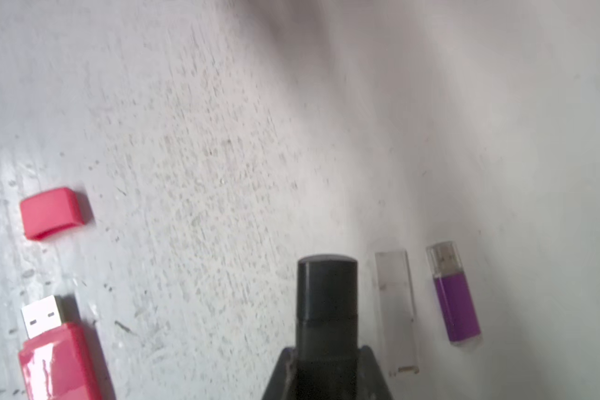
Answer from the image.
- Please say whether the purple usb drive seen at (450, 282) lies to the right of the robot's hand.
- yes
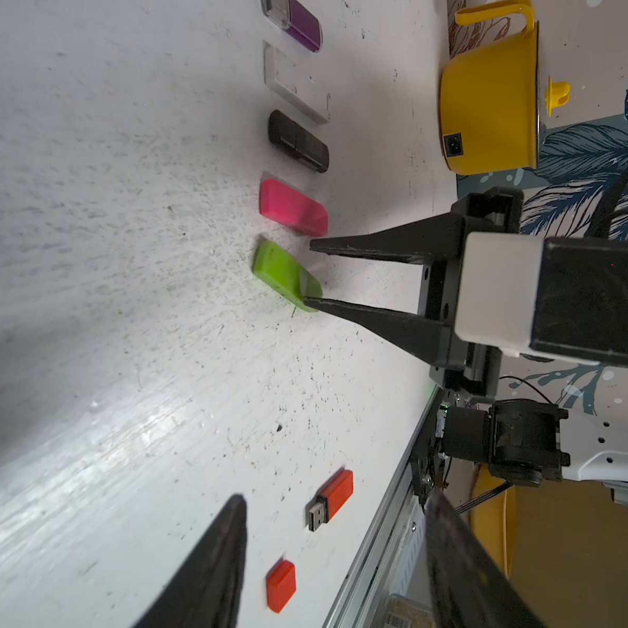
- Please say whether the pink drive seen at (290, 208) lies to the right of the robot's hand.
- no
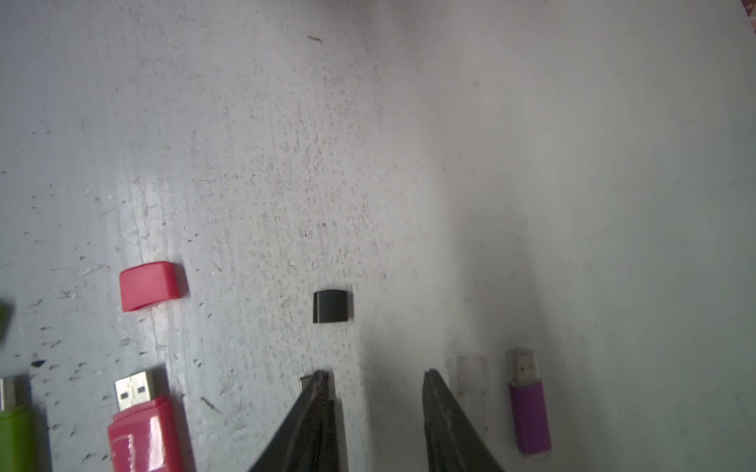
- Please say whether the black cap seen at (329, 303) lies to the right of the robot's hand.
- no
